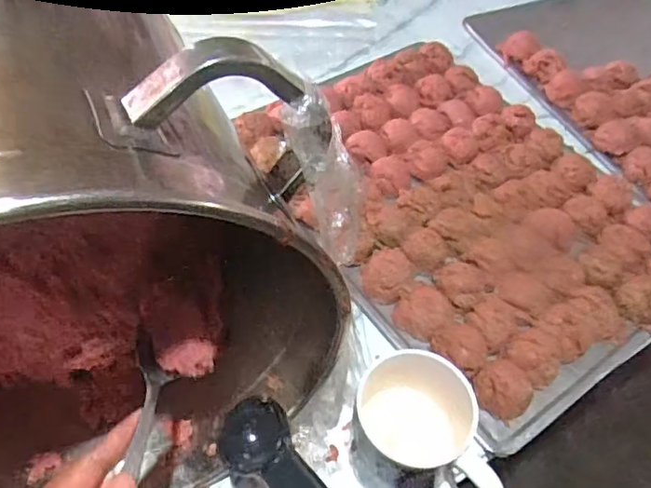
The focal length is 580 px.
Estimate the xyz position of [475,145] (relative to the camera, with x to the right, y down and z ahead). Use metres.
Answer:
(0.160, -0.104, 0.617)

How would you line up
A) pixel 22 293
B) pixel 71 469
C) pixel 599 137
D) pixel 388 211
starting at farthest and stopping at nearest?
1. pixel 599 137
2. pixel 388 211
3. pixel 22 293
4. pixel 71 469

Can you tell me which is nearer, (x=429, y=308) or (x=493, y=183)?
(x=429, y=308)

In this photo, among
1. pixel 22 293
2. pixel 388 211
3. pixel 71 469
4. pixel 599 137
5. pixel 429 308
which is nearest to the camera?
pixel 71 469

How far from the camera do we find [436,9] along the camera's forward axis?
0.835 metres

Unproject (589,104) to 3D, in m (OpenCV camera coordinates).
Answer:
(0.308, -0.162, 0.673)

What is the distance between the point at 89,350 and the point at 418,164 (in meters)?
0.375

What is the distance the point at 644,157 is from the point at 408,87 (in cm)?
27.0

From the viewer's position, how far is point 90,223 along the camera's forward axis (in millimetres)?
397

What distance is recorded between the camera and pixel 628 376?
51.14 inches

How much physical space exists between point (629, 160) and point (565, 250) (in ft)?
0.472

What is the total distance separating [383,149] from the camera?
2.053 ft

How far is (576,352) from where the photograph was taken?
49.7 centimetres

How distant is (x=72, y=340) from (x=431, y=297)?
0.288 meters

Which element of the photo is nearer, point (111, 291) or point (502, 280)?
point (111, 291)

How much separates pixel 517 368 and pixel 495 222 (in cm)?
16.1

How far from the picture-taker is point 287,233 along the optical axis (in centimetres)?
25.7

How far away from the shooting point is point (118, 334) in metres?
0.416

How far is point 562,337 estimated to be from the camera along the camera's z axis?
0.490 meters

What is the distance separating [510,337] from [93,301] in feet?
1.069

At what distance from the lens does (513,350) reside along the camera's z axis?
0.472 m

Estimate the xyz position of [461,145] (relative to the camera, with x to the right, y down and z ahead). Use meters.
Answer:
(0.145, -0.105, 0.620)

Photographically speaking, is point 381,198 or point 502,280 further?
point 381,198
